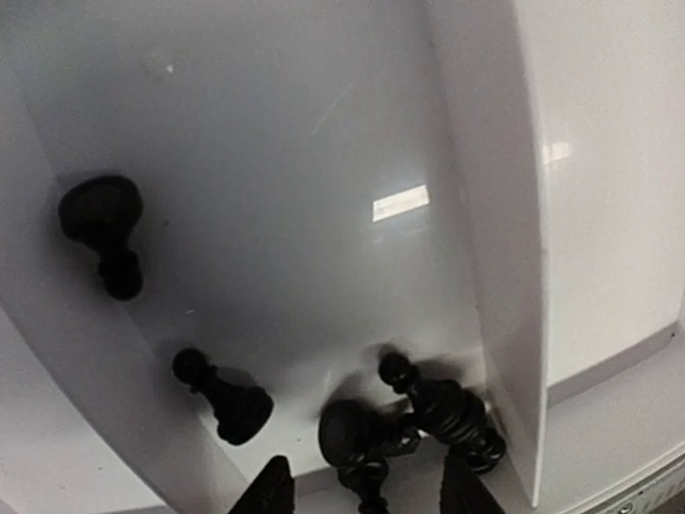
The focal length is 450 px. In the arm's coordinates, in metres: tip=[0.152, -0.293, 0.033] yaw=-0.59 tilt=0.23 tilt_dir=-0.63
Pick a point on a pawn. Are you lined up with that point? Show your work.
Pawn: pixel (240, 407)
Going straight down, the gripper lands at: (353, 429)
Error right in the picture ≈ -0.026 m
Error up in the picture ≈ 0.012 m
Picture right, in the arm's axes = (cos(yaw), sin(yaw)) = (cos(-0.59), sin(-0.59)) = (0.831, -0.556)
Picture up, in the arm's axes = (-sin(yaw), cos(yaw)) = (0.556, 0.831)
Move = error right × picture right + error up × picture up = -0.026 × (0.831, -0.556) + 0.012 × (0.556, 0.831) = (-0.015, 0.024) m
Goal = tip + move = (0.152, -0.293) + (-0.015, 0.024) = (0.137, -0.269) m
Length of the move = √((-0.015)² + 0.024²) = 0.028 m
Lined up (within 0.02 m)? 0.028 ≥ 0.02, so no
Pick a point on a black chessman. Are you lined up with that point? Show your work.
Black chessman: pixel (450, 413)
Going straight down, the gripper lands at: (353, 429)
Error right in the picture ≈ 0.024 m
Error up in the picture ≈ 0.004 m
Picture right, in the arm's axes = (cos(yaw), sin(yaw)) = (cos(-0.59), sin(-0.59)) = (0.831, -0.556)
Picture up, in the arm's axes = (-sin(yaw), cos(yaw)) = (0.556, 0.831)
Move = error right × picture right + error up × picture up = 0.024 × (0.831, -0.556) + 0.004 × (0.556, 0.831) = (0.022, -0.010) m
Goal = tip + move = (0.152, -0.293) + (0.022, -0.010) = (0.174, -0.303) m
Length of the move = √(0.022² + (-0.010)²) = 0.024 m
Lined up (within 0.02 m)? 0.024 ≥ 0.02, so no
